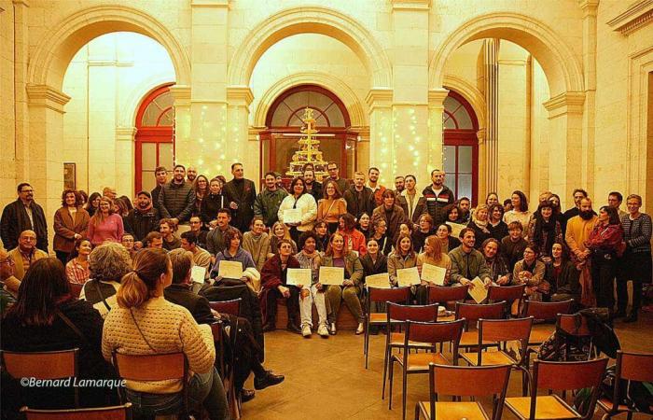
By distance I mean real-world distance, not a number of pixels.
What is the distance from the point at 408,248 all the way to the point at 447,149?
30.7ft

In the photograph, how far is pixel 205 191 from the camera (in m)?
8.59

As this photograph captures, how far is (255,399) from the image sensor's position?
470 centimetres

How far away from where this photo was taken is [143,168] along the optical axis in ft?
50.7

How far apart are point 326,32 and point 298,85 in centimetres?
458

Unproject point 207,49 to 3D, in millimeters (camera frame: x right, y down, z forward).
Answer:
(-2142, -2882, 10188)

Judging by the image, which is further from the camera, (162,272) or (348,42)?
(348,42)

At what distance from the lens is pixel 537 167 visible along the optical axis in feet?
44.4

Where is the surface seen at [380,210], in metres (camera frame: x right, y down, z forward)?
(0.77, 0.01, 8.09)

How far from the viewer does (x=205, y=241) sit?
764cm

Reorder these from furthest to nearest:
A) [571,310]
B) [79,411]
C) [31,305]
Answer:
1. [571,310]
2. [31,305]
3. [79,411]

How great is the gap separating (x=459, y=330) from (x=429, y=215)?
431 centimetres

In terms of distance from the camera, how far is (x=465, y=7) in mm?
10453

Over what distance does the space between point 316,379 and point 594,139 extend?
25.5ft

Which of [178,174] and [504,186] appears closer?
[178,174]

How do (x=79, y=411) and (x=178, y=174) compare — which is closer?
(x=79, y=411)

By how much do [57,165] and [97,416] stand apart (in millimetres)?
9440

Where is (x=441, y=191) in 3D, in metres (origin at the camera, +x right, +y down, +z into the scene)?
(1.77, -0.28, 8.70)

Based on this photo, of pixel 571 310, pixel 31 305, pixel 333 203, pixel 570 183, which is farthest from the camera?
pixel 570 183

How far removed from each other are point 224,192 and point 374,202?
231 cm

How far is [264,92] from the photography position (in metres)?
15.0

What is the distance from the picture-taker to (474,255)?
7004 mm

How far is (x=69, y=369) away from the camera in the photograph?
9.53 ft
